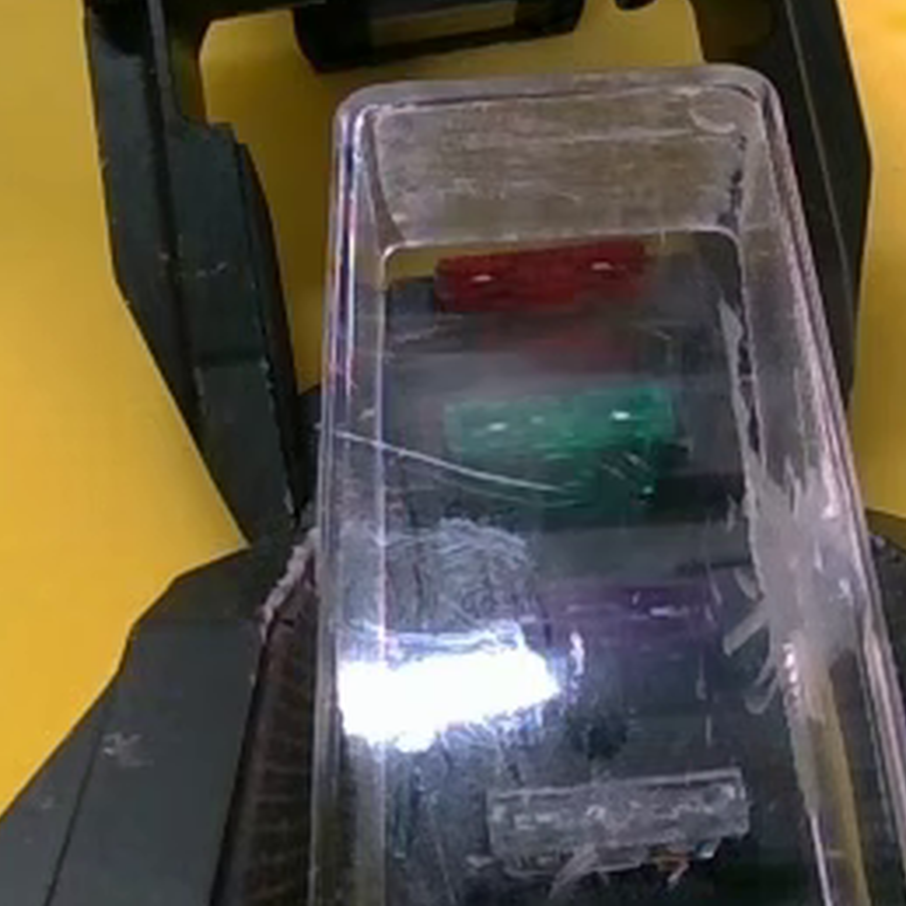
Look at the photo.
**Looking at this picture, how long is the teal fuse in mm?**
approx. 16 mm

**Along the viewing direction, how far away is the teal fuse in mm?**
approx. 101 mm

